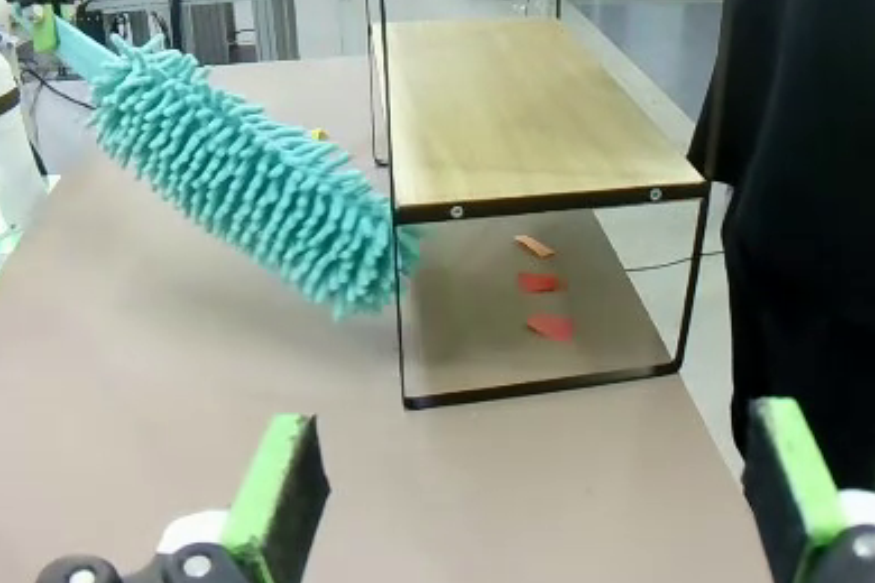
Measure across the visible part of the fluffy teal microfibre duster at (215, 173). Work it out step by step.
True size ~ 9.1 cm
Edge pixels: (188, 214), (259, 108)
Size in pixels = sqrt((259 - 188)**2 + (214 - 108)**2) = 128 px
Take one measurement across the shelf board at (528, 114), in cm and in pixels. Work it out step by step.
True size ~ 18.8 cm
Edge pixels: (392, 123), (640, 107)
Size in pixels = sqrt((640 - 392)**2 + (123 - 107)**2) = 249 px
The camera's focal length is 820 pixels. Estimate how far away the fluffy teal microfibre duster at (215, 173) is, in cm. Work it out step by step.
Distance = focal length * true size / size in pixels = 820 * 9.1 / 128 = 58.3 cm
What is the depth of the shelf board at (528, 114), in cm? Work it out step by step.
Distance = focal length * true size / size in pixels = 820 * 18.8 / 249 = 61.9 cm
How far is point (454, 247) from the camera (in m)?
0.73
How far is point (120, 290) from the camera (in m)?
0.71
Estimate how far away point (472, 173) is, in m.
0.53
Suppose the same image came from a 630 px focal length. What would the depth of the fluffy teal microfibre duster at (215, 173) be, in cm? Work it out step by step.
Distance = focal length * true size / size in pixels = 630 * 9.1 / 128 = 44.8 cm
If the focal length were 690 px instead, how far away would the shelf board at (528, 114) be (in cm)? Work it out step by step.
Distance = focal length * true size / size in pixels = 690 * 18.8 / 249 = 52.1 cm
